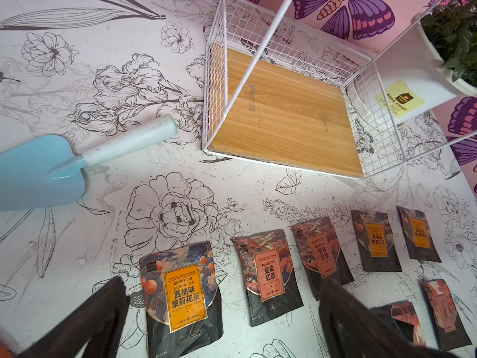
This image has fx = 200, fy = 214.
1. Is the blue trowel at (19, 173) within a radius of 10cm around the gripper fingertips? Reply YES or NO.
NO
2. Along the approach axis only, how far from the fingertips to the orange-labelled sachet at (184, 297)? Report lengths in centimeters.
About 6.6cm
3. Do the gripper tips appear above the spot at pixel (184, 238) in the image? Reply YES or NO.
NO
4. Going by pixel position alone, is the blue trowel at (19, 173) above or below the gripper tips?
Above
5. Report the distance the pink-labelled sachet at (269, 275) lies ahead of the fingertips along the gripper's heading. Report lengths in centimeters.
About 10.4cm
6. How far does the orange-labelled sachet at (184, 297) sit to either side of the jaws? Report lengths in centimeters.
3.9cm left
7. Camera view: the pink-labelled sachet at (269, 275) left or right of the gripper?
Right
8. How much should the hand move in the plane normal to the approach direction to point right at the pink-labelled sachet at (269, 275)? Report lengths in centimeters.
5.5cm right, then 12.3cm down
